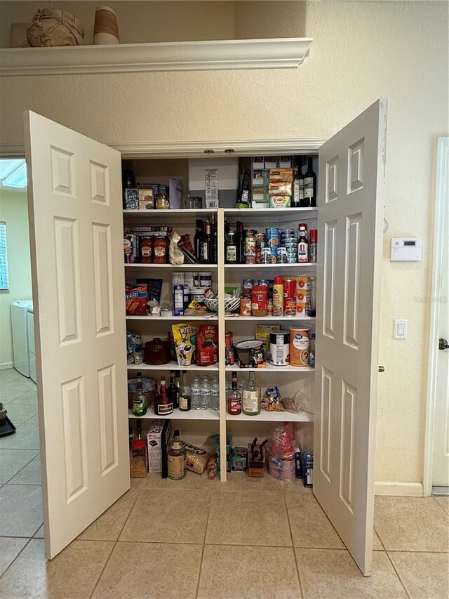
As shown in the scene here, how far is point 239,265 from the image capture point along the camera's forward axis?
6.74 feet

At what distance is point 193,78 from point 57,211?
1.08 metres

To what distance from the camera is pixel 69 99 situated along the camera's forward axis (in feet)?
6.35

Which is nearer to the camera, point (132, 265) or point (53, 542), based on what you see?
point (53, 542)

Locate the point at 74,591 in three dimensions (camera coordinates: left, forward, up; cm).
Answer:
(64, 145, -126)

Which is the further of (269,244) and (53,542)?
(269,244)

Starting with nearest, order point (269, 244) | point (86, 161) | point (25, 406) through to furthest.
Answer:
point (86, 161) < point (269, 244) < point (25, 406)

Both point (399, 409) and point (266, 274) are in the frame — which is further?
point (266, 274)

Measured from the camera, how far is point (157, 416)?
2195 mm

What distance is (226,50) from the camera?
1.81 meters

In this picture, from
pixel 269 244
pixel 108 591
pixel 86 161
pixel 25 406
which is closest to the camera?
pixel 108 591

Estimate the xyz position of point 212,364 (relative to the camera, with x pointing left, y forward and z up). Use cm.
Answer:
(8, 221, -43)

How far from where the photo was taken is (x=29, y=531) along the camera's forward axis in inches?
70.7

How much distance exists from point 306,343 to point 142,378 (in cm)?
116

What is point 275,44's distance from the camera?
178 centimetres

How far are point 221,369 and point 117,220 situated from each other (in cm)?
109

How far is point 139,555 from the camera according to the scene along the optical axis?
64.1 inches

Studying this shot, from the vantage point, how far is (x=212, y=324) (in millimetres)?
2412

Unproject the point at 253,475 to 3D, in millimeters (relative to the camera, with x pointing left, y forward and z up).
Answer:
(-193, 2223, -1165)

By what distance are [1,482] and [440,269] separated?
3.04m

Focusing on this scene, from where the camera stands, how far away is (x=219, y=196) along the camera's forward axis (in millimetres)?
2184

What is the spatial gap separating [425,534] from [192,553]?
1216mm

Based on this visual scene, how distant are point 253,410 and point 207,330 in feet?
1.97
